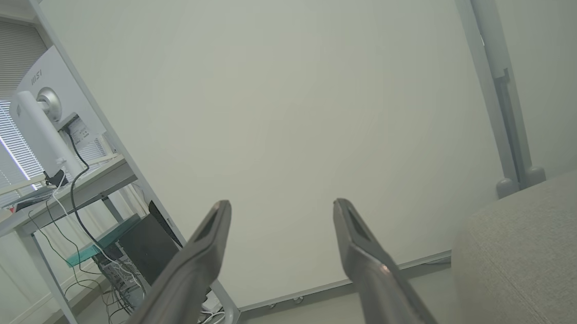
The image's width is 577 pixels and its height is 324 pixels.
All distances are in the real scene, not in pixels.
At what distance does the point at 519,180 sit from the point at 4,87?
3.64 meters

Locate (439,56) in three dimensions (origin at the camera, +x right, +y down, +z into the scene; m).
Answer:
(0.351, -0.246, 0.598)

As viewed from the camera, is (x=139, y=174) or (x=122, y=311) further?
(x=122, y=311)

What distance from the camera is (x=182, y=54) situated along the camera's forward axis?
666 millimetres

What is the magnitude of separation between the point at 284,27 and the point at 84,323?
7.307 feet

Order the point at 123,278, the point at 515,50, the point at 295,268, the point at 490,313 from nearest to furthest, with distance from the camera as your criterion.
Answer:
the point at 490,313
the point at 515,50
the point at 295,268
the point at 123,278

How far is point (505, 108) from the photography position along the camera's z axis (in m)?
0.61

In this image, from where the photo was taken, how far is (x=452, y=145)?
0.65m

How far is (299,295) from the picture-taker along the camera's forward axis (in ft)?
2.77

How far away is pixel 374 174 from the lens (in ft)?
2.28

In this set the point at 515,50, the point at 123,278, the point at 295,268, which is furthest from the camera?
the point at 123,278

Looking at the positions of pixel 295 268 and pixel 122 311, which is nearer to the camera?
pixel 295 268

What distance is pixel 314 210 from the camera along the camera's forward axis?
0.75 meters

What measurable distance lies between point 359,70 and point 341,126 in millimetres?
144

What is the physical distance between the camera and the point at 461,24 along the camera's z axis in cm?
57.8

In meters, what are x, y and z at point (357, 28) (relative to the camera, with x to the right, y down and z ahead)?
(0.162, -0.315, 0.604)

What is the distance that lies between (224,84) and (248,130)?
0.456 ft

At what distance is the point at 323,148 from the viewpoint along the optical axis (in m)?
0.69

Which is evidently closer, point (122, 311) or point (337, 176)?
point (337, 176)

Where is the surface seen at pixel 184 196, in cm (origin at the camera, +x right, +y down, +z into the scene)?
(-33.2, 11.1, 79.0)

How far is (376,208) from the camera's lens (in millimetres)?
722

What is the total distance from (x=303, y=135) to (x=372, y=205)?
27.8cm

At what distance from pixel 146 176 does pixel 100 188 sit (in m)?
0.24
